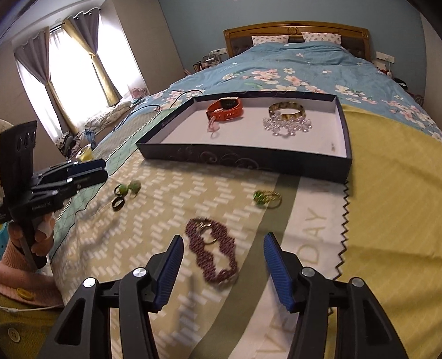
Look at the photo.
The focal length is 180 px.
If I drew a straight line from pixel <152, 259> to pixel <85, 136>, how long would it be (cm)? 223.3
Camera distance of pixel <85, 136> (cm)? 160.7
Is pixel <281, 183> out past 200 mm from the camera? Nope.
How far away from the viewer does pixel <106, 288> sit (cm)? 6.2
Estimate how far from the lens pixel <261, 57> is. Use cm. 129.1
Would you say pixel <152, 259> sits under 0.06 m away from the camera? Nope.
